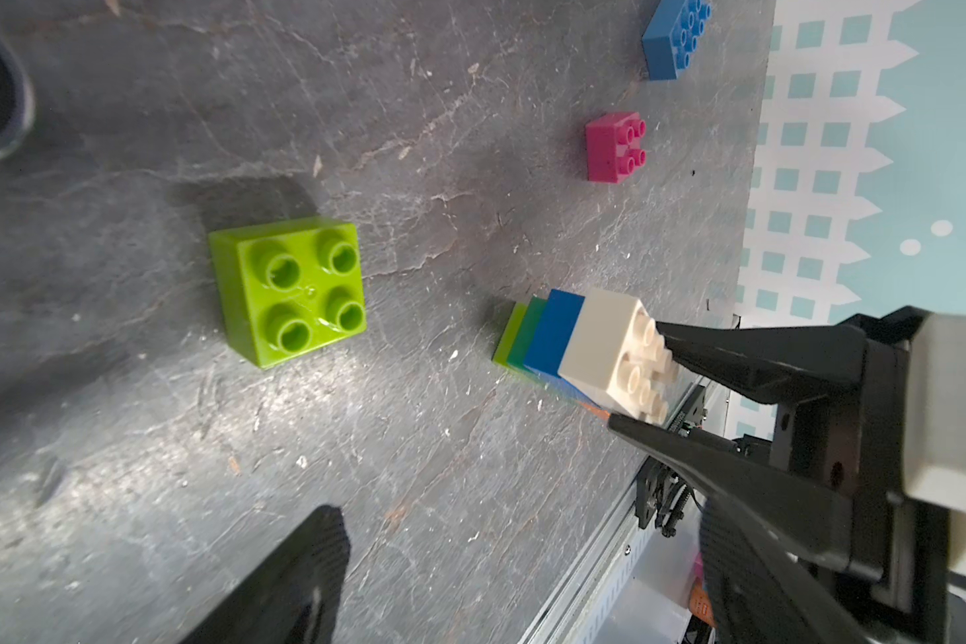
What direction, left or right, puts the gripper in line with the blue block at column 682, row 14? Right, judging by the image.
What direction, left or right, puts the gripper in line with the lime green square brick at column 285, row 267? Left, judging by the image.
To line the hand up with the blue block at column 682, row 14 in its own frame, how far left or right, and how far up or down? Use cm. Move the gripper 10.7 cm to the right and 10.3 cm up.
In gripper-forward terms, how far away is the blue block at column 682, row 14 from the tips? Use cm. I'd say 27.2 cm.
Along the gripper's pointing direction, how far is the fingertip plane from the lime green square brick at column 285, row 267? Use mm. 41 mm.
